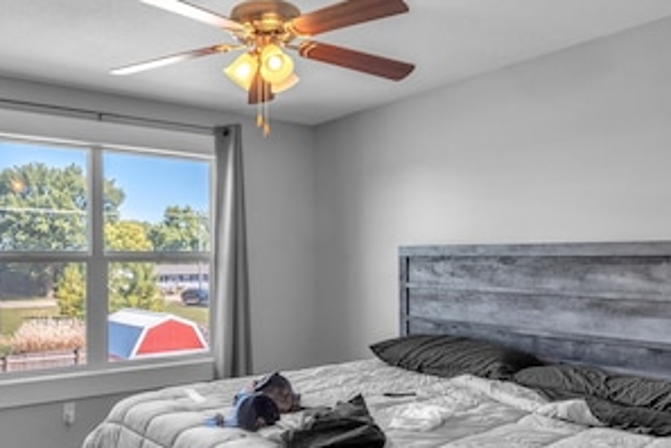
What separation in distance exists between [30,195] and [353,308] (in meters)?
2.41

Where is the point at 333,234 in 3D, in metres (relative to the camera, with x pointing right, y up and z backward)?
(-0.04, -0.09, -5.01)

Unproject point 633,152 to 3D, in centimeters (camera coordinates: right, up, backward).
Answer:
(148, 35, -323)

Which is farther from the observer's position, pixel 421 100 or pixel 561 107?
pixel 421 100

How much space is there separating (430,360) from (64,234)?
2.45 metres

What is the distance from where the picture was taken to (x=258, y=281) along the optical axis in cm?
477

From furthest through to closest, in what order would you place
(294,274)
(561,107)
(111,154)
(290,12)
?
(294,274), (111,154), (561,107), (290,12)

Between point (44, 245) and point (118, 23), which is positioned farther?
point (44, 245)

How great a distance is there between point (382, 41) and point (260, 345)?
2.51 m

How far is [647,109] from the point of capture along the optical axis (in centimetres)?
319

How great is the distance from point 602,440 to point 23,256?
3326 millimetres

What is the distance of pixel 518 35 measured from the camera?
3275mm

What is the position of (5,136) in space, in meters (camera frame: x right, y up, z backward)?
(-2.02, 0.52, -3.72)

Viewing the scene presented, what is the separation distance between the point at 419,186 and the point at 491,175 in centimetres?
59

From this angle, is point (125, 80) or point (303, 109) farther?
point (303, 109)

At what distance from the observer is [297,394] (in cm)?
279

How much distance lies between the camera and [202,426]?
2375 mm

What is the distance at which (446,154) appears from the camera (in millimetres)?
4172

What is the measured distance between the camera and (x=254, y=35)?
2.33 meters

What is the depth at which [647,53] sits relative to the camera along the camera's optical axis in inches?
125

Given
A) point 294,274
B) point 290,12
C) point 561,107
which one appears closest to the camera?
point 290,12

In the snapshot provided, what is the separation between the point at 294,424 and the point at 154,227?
2.45 meters

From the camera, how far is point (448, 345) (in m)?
3.64
